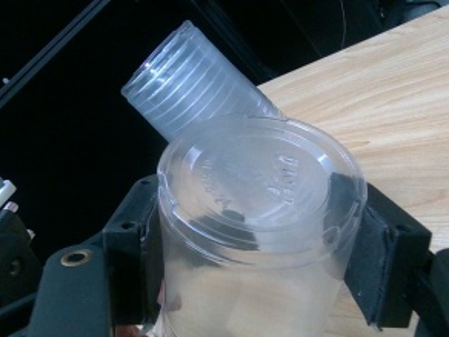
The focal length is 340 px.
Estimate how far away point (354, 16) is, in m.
1.369
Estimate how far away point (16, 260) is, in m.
0.144
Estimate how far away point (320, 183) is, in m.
0.088
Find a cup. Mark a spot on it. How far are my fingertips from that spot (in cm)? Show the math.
Where the fingertips would meet: at (242, 203), depth ~ 11.2 cm
Cup: at (263, 188), depth ~ 8.8 cm
Forward = object depth - fingertip depth = 8.8 - 11.2 = -2.4 cm
Right of the fingertips ~ 0.4 cm
Down from the fingertips ~ -0.5 cm
Distance = sqrt(forward**2 + right**2 + down**2) = sqrt((-2.4)**2 + 0.4**2 + (-0.5)**2) = 2.5 cm
